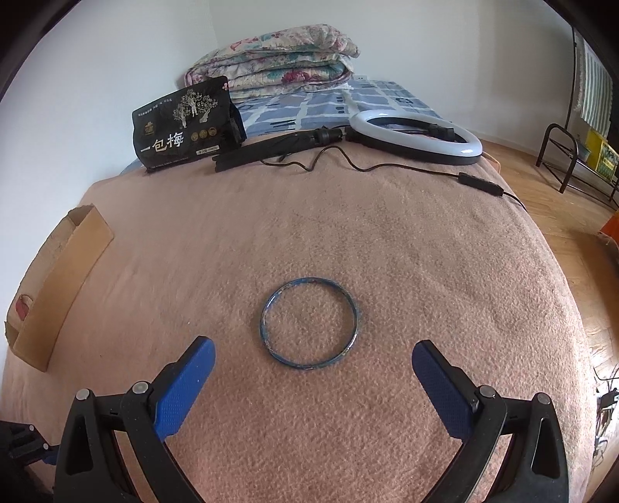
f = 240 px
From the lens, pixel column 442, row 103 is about 1.068 m away.
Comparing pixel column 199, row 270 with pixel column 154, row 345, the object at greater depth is pixel column 199, row 270.
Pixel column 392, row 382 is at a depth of 0.131 m.
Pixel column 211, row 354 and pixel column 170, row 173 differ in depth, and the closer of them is pixel column 211, row 354.
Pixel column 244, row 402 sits 0.133 m from the camera.
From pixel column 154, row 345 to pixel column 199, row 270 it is 0.083 m.
